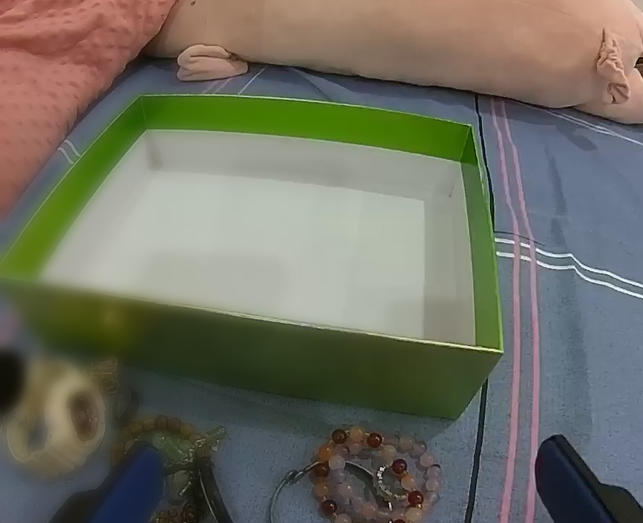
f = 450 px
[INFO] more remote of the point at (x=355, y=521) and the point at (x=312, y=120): the point at (x=312, y=120)
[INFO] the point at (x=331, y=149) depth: 38 centimetres
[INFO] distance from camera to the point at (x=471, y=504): 20 centimetres
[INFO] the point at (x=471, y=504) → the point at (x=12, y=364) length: 22 centimetres
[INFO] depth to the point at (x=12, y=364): 11 centimetres
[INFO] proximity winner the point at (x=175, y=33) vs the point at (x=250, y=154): the point at (x=250, y=154)
